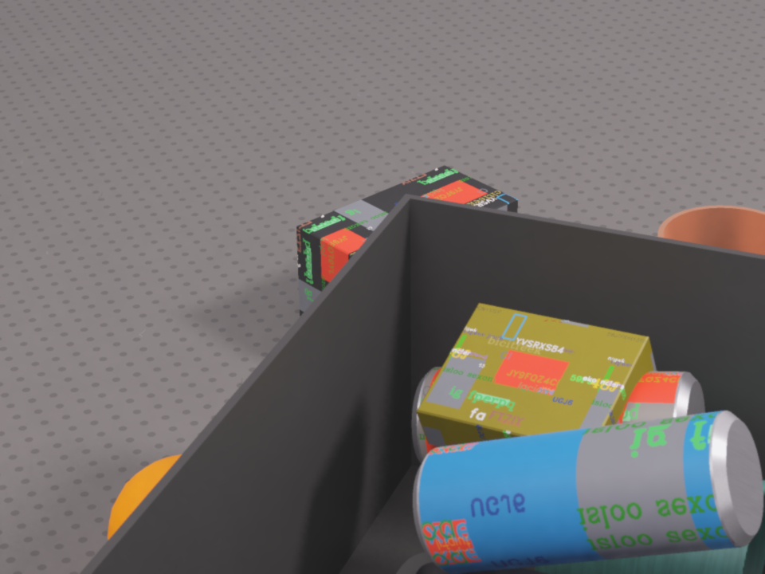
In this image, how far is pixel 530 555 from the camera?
0.742 metres

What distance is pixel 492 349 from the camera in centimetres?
88.4

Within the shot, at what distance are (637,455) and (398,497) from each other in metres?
0.312

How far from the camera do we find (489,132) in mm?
1422

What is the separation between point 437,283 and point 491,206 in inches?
7.86

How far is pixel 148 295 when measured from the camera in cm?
121.0

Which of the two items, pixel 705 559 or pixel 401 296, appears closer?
pixel 705 559

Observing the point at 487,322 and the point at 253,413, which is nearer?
the point at 253,413

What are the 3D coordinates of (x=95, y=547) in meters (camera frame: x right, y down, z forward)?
(-0.152, 0.138, 0.979)

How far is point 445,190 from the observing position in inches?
46.45

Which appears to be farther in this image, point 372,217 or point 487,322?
point 372,217

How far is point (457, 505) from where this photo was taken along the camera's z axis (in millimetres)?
746

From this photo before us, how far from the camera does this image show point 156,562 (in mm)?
741

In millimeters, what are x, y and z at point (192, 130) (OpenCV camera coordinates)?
(-147, -121, 1432)

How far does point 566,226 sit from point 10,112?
2.208ft

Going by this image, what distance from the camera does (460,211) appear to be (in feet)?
3.101

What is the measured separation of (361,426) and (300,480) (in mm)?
76
